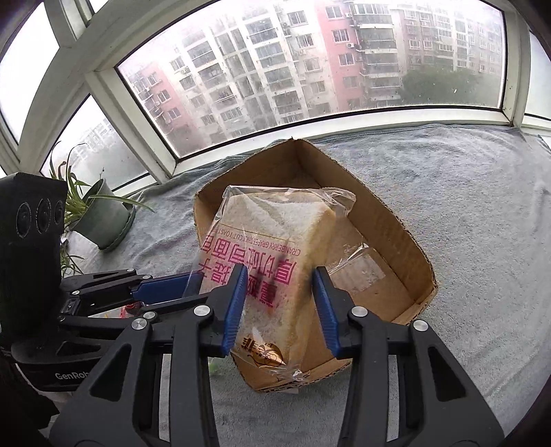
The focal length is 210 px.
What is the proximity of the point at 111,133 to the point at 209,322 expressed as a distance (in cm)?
55.0

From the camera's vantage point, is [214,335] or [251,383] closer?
[214,335]

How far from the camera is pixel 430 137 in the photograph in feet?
0.931

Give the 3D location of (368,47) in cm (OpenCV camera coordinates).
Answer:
(15.3, -28.4, 24.4)

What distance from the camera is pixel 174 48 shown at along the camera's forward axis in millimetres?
249

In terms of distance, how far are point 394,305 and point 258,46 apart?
1.318ft

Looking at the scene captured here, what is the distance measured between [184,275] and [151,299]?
0.103 ft

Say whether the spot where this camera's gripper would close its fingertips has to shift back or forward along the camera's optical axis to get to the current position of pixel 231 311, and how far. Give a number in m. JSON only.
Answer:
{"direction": "back", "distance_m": 0.049}

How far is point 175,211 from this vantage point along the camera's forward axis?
0.374 m

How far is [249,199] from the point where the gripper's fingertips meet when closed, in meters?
0.053

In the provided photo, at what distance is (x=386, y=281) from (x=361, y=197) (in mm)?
88

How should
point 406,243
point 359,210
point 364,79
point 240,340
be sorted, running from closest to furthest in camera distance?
point 240,340 < point 406,243 < point 359,210 < point 364,79

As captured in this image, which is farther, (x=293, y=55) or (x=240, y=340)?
(x=293, y=55)

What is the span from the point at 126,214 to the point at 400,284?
54.1cm

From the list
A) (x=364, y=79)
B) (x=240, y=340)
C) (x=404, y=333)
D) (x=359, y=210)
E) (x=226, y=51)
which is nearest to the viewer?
(x=404, y=333)

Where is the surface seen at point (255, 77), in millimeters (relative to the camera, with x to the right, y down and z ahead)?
(-36, -243, 310)

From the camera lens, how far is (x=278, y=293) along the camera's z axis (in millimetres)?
109

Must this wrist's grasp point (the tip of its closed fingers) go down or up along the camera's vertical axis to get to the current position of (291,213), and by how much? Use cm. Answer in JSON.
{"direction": "up", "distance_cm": 3.9}

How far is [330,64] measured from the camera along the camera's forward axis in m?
0.282

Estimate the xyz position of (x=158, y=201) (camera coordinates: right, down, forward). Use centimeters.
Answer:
(-26.2, -3.5, 41.9)

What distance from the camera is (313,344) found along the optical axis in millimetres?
171

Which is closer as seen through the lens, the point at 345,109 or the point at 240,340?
the point at 240,340

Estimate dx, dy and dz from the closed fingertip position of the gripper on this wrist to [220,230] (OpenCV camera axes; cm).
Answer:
(-3.9, -2.7, 1.1)

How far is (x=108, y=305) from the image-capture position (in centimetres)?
10.9

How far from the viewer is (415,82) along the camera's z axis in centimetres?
27.5

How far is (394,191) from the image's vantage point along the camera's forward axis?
24.9 centimetres

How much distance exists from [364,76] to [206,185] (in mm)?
324
